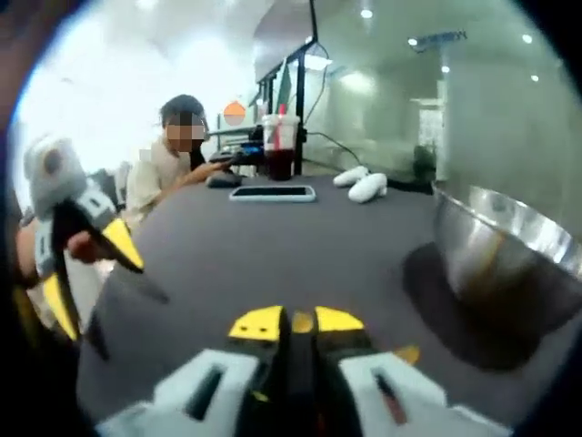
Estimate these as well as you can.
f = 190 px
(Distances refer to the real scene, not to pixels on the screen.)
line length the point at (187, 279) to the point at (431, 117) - 0.72 m
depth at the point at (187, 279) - 0.15 m
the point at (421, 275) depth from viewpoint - 0.16 m
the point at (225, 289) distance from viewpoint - 0.15 m
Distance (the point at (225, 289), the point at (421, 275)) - 0.19 m
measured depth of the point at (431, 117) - 0.44 m
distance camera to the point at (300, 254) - 0.20 m
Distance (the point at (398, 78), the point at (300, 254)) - 0.75 m
